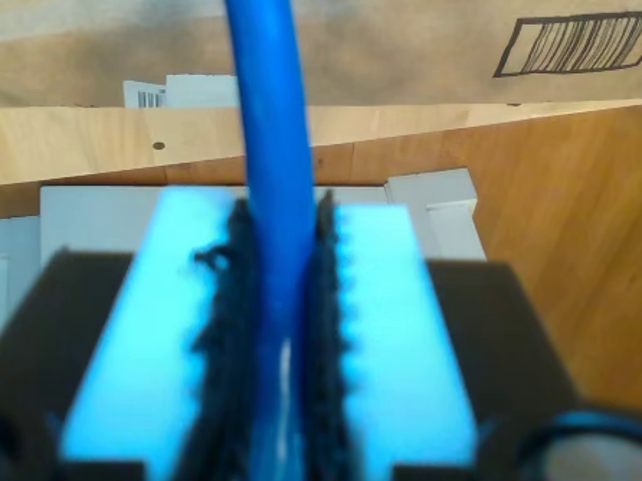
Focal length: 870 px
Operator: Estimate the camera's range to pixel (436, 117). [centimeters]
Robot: The depth is 62.0cm.
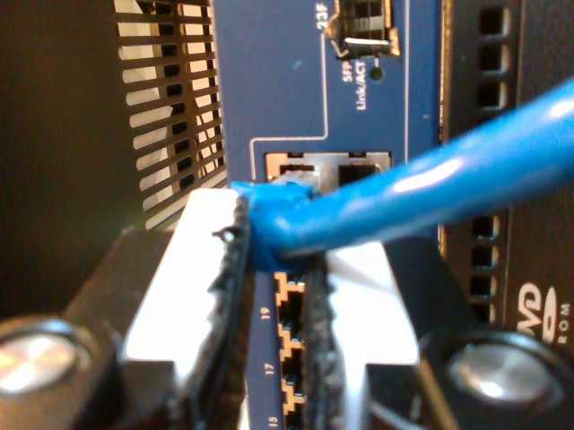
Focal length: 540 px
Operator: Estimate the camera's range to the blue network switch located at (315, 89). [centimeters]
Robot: The depth is 10.3cm.
